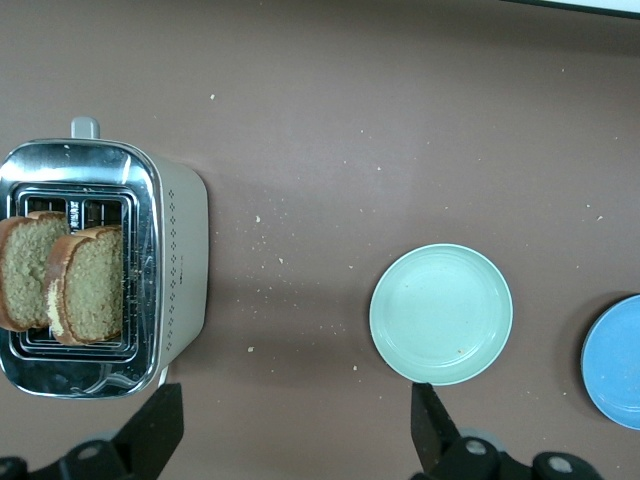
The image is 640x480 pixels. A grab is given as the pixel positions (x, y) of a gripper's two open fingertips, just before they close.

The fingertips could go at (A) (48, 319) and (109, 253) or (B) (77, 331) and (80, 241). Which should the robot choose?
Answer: A

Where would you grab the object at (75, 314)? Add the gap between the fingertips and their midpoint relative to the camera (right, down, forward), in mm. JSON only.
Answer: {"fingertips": [[39, 271], [117, 274]], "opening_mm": 68, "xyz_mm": [-217, 25, 340]}

